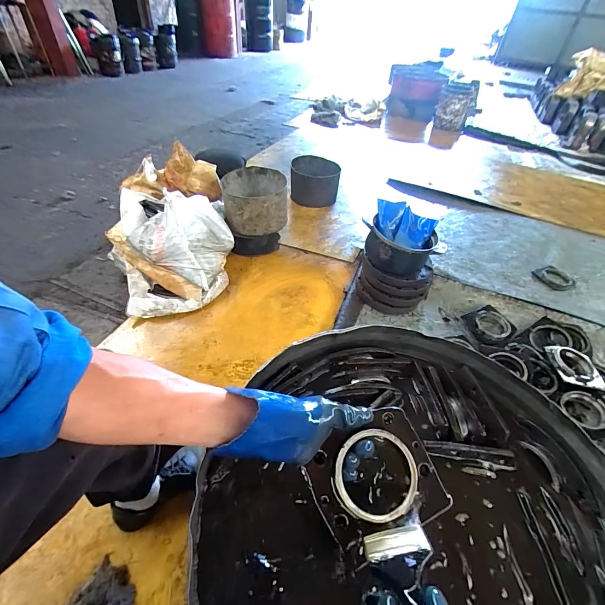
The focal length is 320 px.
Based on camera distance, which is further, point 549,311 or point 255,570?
point 549,311

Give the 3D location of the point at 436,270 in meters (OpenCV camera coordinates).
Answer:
(0.572, -0.137, 1.385)

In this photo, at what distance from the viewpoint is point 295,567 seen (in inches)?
16.16

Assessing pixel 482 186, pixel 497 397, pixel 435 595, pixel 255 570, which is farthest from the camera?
pixel 482 186

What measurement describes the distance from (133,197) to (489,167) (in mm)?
2373

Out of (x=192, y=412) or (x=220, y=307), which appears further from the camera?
(x=220, y=307)

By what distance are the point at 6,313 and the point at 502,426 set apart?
66.7 centimetres

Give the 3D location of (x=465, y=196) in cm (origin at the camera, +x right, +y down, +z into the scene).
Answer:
(102.0, -66.5, 202.1)

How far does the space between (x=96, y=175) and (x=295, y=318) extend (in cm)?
147.8

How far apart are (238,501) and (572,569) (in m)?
0.45

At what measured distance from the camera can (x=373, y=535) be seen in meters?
0.38

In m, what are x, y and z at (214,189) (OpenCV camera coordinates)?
(-0.390, -0.499, 1.428)

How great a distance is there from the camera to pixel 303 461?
16.36 inches

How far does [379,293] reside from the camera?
3.907 feet

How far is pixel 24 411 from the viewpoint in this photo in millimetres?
276

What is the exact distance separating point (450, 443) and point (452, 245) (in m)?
1.31

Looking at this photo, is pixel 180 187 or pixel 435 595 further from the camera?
pixel 180 187

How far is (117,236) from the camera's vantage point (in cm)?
116.6

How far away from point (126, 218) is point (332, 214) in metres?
1.05

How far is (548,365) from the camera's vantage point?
100.7cm

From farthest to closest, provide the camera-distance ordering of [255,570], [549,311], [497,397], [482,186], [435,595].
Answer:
1. [482,186]
2. [549,311]
3. [497,397]
4. [255,570]
5. [435,595]

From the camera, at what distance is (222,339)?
112.5 cm

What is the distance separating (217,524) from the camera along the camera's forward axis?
1.415 feet
